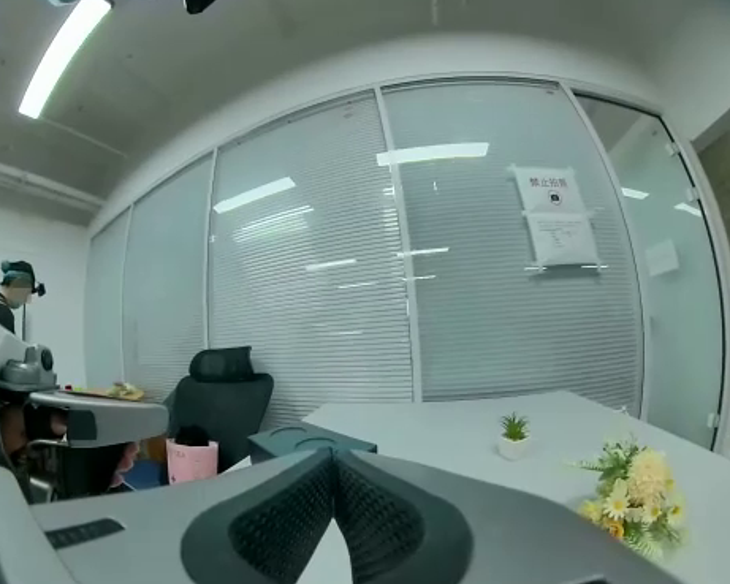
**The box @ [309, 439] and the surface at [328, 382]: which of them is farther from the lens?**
the surface at [328, 382]

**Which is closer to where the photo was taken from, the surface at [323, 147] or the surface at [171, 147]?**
the surface at [323, 147]

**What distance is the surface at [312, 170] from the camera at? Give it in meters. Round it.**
1.2 metres

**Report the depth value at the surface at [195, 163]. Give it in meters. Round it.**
1.5 metres

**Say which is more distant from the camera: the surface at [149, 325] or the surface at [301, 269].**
the surface at [149, 325]

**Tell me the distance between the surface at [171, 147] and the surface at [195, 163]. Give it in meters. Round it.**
0.6 metres

